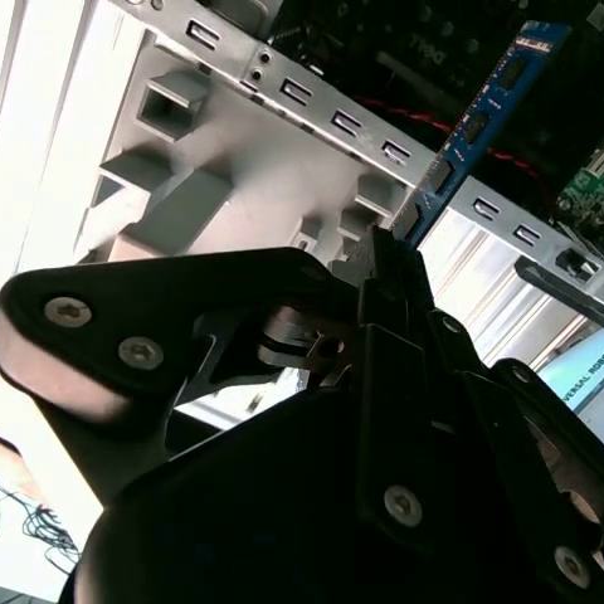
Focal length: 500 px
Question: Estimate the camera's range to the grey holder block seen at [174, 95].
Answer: roughly 30.6 cm

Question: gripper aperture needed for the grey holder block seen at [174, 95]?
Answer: roughly 3.7 cm

